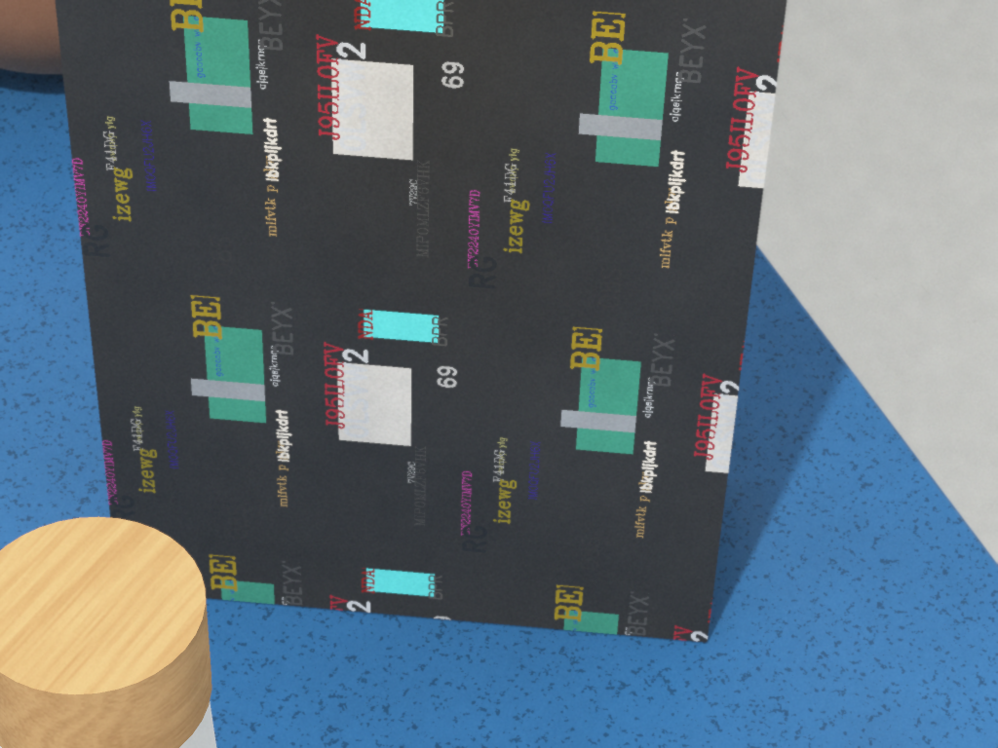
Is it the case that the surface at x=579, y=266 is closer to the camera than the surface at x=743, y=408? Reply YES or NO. YES
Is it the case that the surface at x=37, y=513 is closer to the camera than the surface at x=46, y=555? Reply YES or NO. NO
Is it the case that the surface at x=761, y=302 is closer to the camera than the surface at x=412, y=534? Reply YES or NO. NO
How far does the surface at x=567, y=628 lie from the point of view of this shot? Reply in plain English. 64.0 cm, roughly.
